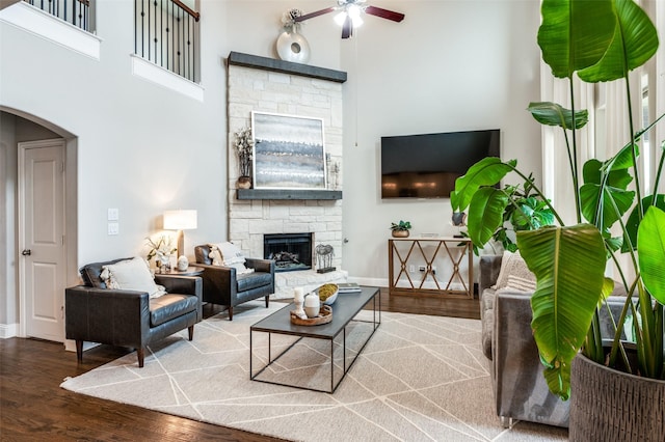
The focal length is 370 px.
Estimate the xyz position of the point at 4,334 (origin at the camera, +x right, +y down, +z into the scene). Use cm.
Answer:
(-330, 114, 374)

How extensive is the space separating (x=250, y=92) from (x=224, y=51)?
0.71 meters

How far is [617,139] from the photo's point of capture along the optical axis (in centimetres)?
284

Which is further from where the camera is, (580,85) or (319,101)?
(319,101)

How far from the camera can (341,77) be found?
6164 mm

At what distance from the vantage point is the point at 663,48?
241 centimetres

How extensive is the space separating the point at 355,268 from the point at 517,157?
10.0 feet

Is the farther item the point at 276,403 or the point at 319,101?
the point at 319,101

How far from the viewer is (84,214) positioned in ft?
11.4

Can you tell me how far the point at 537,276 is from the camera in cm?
113

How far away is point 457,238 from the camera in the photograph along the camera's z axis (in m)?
5.48

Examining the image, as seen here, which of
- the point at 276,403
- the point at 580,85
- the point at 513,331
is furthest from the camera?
the point at 580,85

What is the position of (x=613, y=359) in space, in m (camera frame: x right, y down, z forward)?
(1.00, 0.49, 1.32)

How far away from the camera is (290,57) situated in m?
5.89

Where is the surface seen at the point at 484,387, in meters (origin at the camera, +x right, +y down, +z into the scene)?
(1.07, 1.18, 2.62)

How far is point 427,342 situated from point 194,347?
2.18m

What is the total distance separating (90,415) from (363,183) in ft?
15.9

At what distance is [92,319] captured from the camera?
3.07 meters

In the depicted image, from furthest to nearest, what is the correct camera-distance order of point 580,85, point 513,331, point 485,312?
point 580,85 > point 485,312 > point 513,331

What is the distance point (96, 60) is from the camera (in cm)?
361

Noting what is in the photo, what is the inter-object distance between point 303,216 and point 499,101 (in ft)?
11.4

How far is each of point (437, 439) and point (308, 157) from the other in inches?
182

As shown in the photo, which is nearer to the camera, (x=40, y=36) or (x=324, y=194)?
(x=40, y=36)
